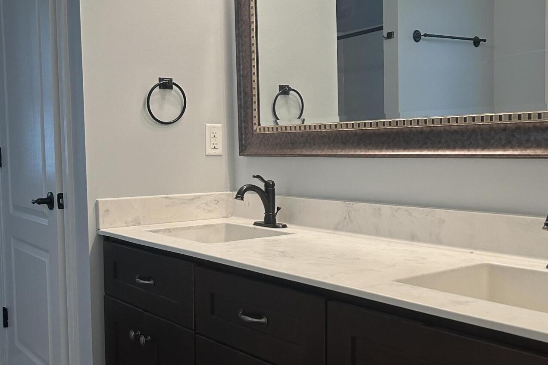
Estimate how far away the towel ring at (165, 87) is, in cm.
232.3
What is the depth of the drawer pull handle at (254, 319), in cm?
151.6
